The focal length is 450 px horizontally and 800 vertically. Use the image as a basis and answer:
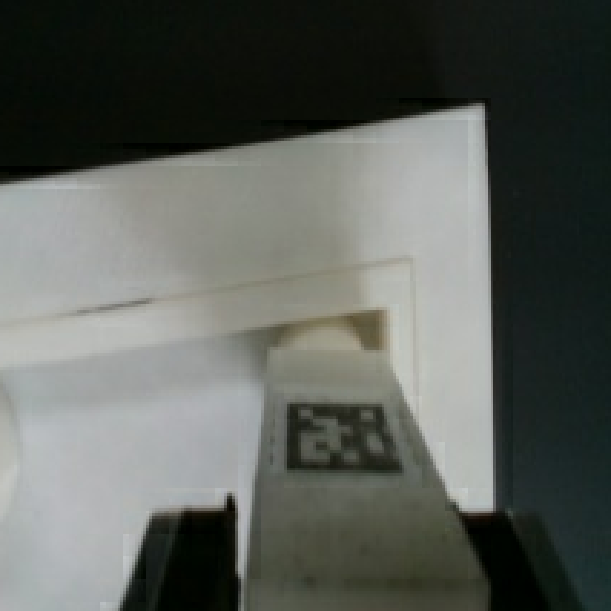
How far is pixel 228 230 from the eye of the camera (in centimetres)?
11.6

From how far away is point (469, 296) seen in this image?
12.0cm

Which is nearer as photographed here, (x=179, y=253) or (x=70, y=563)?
(x=179, y=253)

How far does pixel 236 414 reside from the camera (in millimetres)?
148

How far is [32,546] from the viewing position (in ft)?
0.50

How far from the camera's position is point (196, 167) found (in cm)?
11.5

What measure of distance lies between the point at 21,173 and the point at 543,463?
17.7 centimetres

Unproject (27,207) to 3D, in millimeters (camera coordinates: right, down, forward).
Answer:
(-70, -14, 115)

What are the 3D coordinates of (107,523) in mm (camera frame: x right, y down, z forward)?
(-65, 40, 151)

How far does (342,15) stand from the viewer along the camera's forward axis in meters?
0.14

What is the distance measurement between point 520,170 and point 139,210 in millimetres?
115

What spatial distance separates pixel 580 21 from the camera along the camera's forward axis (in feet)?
0.46

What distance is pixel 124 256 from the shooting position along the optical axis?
0.383 feet

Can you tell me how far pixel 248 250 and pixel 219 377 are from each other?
3.9 cm

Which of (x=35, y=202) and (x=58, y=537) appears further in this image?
(x=58, y=537)

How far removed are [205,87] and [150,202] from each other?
0.04 meters

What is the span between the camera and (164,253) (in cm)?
11.7

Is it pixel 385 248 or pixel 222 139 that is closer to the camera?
pixel 385 248

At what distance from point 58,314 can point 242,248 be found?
48 mm

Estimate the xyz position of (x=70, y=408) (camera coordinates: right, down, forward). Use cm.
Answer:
(-7.5, 1.9, 14.7)

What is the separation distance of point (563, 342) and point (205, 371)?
11.8cm
